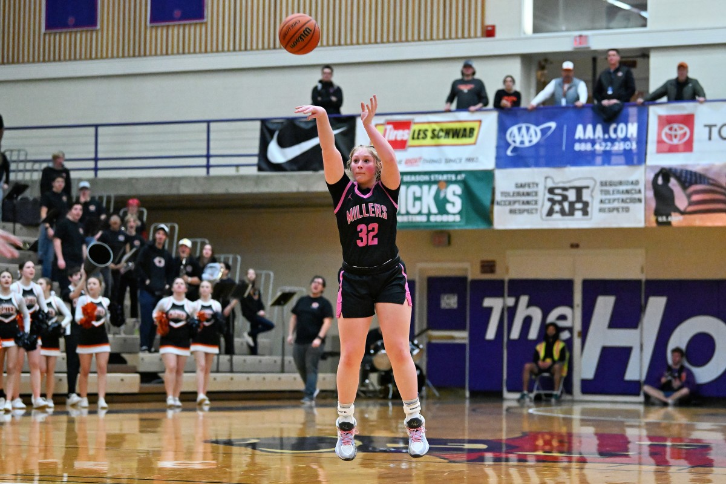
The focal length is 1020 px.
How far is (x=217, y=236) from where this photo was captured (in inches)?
929

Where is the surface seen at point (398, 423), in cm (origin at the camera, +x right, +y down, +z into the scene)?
(42, 213, 1196)

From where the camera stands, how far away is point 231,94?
23.2 meters

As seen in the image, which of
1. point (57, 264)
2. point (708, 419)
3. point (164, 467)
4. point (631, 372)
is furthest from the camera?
point (631, 372)

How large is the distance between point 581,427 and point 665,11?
11222 millimetres

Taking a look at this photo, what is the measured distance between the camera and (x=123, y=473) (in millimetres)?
6719

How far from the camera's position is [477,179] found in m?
18.6

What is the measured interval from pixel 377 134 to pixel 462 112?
1232cm

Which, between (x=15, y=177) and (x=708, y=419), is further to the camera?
(x=15, y=177)

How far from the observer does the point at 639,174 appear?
57.7ft

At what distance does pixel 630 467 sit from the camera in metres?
7.46

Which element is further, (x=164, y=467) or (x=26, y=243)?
(x=26, y=243)

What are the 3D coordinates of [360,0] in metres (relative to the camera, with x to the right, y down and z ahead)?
(-0.06, -5.36, 22.55)

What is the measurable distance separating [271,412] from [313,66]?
1061 centimetres

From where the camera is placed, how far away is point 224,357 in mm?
18672

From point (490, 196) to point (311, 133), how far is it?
3714 mm

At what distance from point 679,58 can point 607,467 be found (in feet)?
47.7

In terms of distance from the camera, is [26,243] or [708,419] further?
[26,243]

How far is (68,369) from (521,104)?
11.0 m

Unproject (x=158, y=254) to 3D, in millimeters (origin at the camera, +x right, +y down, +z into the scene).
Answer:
(-3509, 213, 17469)

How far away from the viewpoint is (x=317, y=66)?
22609 millimetres

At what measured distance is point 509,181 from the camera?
60.4 ft

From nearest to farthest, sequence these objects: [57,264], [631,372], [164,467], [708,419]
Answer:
1. [164,467]
2. [708,419]
3. [57,264]
4. [631,372]
